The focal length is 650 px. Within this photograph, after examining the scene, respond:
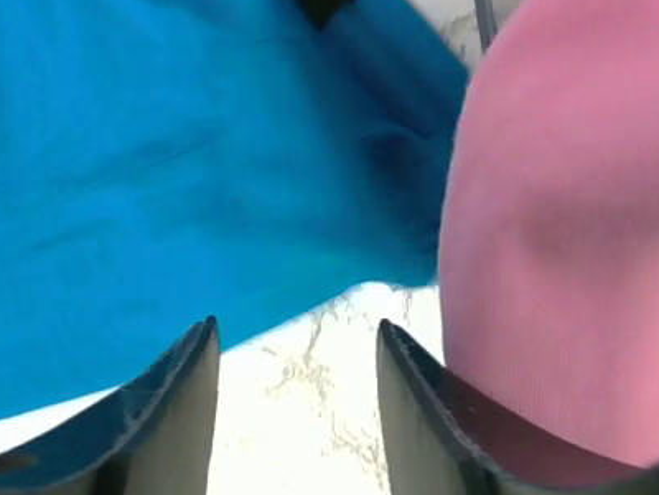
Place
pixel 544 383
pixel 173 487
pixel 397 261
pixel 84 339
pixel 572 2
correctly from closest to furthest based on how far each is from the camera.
pixel 173 487 < pixel 572 2 < pixel 544 383 < pixel 397 261 < pixel 84 339

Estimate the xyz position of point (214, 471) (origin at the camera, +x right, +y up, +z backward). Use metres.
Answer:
(-0.049, -0.095, -0.272)

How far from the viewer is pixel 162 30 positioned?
0.688 feet

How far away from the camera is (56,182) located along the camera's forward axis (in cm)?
24.7

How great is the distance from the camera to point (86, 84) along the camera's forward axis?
0.743 ft

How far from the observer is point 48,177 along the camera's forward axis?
0.247 metres

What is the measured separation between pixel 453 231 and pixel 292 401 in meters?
0.128

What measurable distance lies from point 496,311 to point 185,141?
12.8cm

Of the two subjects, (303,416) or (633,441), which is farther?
(303,416)

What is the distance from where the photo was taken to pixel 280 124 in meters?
0.207

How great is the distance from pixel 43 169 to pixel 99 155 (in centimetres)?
2.9

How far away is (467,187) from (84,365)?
0.202m

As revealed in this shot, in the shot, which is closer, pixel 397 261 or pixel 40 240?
pixel 397 261

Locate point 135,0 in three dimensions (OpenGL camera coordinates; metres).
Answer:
(-0.064, 0.081, -0.209)

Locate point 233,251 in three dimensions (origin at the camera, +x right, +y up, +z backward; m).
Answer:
(-0.035, -0.001, -0.230)

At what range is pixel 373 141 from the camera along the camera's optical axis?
19.8 cm

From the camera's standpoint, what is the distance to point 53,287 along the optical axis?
0.872 feet

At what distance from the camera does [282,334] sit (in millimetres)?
239

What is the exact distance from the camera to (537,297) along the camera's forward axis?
0.141 metres

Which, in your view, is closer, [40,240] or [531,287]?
[531,287]

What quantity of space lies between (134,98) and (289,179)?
2.49 inches

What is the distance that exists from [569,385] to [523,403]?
1.1 centimetres

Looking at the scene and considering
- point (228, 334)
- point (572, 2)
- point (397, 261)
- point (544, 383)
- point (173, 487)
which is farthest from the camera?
point (228, 334)
